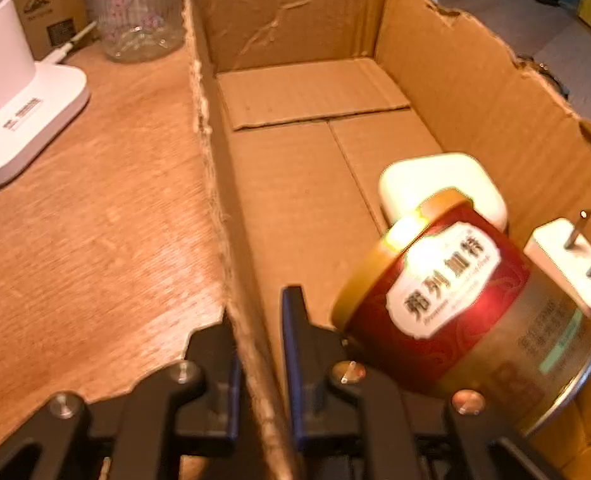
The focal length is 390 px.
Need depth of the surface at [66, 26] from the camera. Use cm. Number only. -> 21.4
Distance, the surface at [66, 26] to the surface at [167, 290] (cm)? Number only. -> 22.1
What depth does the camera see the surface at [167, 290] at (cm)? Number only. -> 13.8
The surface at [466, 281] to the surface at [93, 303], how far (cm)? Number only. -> 12.5
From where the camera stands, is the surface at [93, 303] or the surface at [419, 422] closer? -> surface at [419, 422]
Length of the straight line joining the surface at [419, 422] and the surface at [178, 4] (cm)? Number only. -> 24.8
